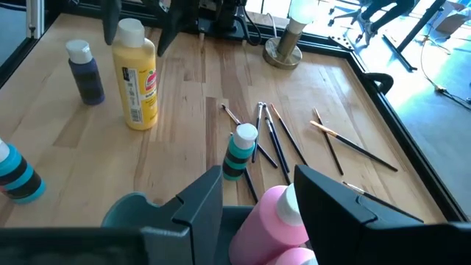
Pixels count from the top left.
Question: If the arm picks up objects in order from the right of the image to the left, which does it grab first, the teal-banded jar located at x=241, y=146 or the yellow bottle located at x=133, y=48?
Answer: the teal-banded jar

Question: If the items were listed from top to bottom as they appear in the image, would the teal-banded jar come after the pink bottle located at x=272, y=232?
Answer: no

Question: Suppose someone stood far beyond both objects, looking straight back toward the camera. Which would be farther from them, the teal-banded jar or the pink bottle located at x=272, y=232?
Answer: the pink bottle

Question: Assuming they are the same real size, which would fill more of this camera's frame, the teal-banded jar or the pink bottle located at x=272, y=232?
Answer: the pink bottle

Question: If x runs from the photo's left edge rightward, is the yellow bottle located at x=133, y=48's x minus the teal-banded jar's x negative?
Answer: yes

